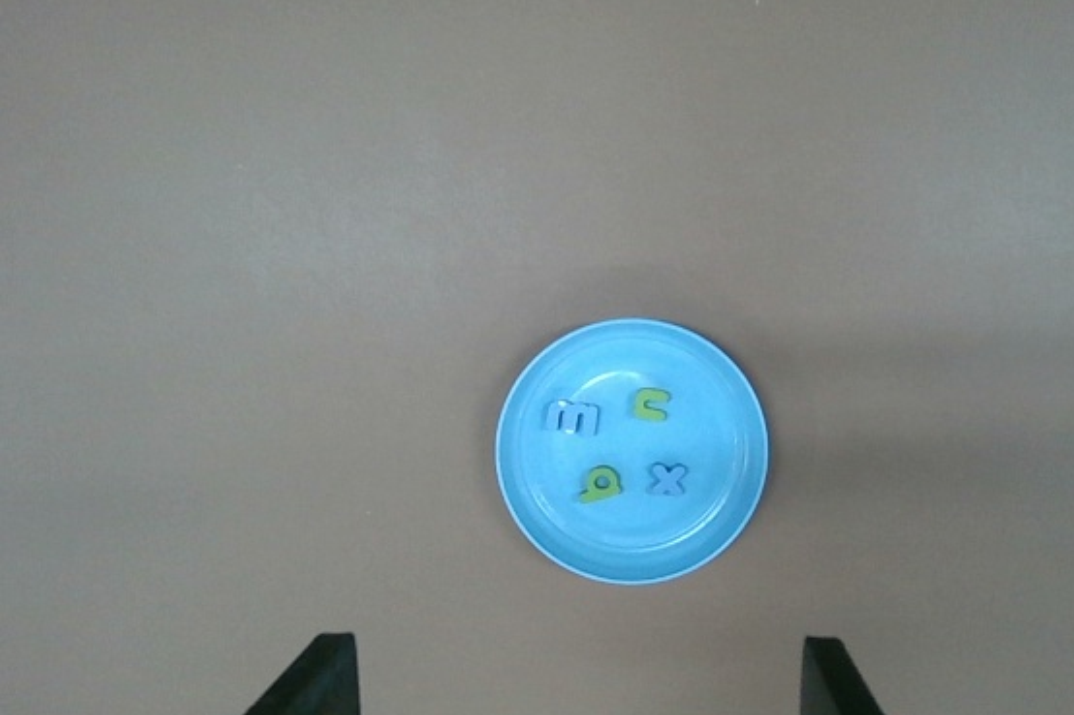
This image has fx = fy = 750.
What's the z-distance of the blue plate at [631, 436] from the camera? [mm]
570
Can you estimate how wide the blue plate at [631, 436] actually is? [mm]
199
